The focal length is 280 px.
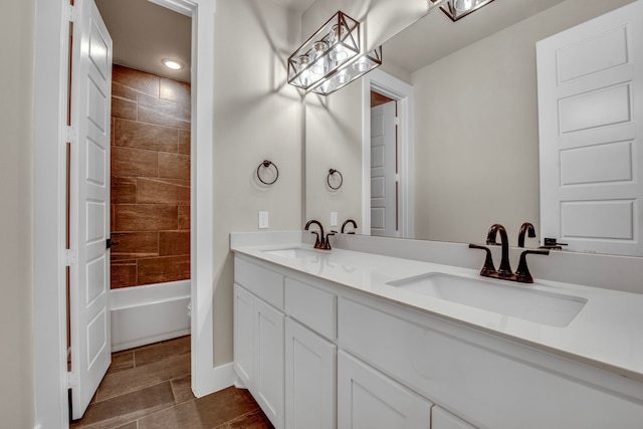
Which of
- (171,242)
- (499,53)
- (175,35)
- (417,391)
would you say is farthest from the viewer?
(171,242)

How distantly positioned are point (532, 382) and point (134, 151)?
312 centimetres

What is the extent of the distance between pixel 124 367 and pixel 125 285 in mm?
768

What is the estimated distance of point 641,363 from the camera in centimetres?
43

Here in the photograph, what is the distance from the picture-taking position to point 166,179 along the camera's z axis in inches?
110

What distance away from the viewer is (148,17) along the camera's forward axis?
81.4 inches

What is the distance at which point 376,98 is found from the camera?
5.36 feet

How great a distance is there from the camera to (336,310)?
956 mm

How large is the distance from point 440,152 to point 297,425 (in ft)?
4.22

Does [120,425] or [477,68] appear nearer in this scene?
[477,68]

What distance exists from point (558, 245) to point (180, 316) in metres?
2.82

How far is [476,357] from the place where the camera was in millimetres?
588

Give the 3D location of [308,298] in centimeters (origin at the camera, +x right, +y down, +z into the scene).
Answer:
(-5, 32, 108)

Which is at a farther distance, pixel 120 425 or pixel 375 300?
pixel 120 425

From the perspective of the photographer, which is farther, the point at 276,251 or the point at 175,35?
the point at 175,35

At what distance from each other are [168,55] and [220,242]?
1886mm

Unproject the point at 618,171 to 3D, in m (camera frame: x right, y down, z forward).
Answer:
(0.87, -0.13, 0.83)

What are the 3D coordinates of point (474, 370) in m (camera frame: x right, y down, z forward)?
(0.32, 0.32, 0.59)

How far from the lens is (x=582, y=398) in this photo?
46 cm

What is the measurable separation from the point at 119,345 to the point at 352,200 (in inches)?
88.1

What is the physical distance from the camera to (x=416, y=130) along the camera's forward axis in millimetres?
1364

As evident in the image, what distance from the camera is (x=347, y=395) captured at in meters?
0.89

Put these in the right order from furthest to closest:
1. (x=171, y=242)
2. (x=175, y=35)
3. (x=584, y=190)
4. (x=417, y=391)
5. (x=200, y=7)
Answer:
(x=171, y=242) > (x=175, y=35) > (x=200, y=7) > (x=584, y=190) > (x=417, y=391)
